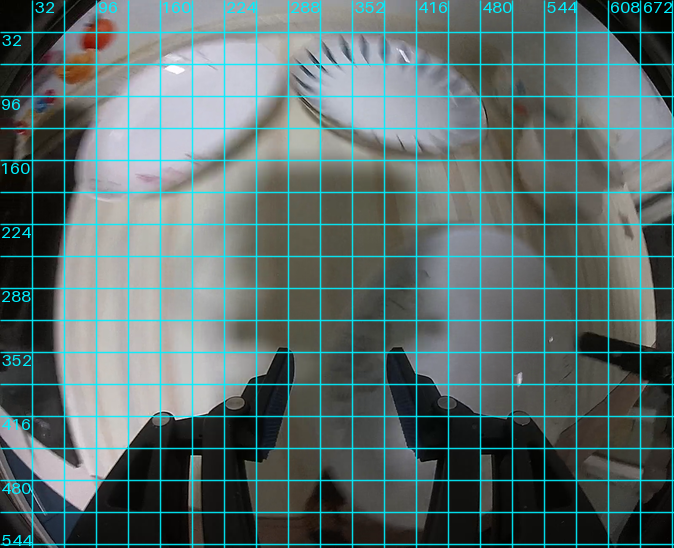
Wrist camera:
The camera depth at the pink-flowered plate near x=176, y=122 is 191 millimeters.
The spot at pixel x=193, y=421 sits 68 millimeters from the camera.
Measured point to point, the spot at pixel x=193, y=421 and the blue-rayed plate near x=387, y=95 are 308 millimeters apart.
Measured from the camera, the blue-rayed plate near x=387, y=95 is 217 millimeters away.
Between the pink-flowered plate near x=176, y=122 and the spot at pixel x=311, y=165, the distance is 167 millimeters.
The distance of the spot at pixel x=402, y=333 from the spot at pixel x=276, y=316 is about 84 millimeters.
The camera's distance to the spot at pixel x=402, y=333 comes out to 159 millimeters.
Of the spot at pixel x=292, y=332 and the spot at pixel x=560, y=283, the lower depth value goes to the spot at pixel x=292, y=332.
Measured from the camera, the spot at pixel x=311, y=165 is 192 millimeters away.
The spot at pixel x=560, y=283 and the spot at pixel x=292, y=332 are 274 millimeters apart.
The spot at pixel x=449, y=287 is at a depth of 169 millimeters.
